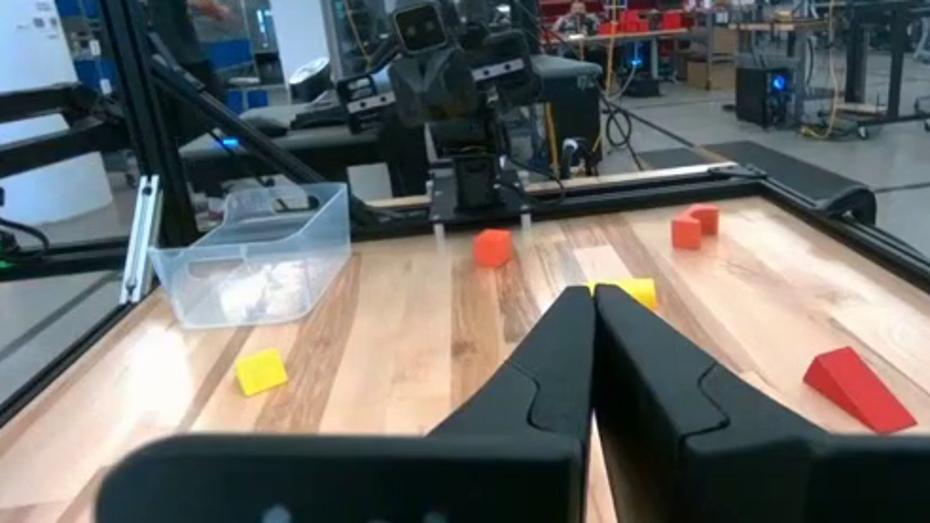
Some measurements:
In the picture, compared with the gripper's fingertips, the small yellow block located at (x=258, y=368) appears lower.
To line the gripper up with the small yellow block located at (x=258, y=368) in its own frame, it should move 22.1 centimetres left and 22.1 centimetres down.
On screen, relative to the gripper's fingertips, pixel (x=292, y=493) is lower.
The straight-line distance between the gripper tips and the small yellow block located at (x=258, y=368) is 43.0 centimetres.
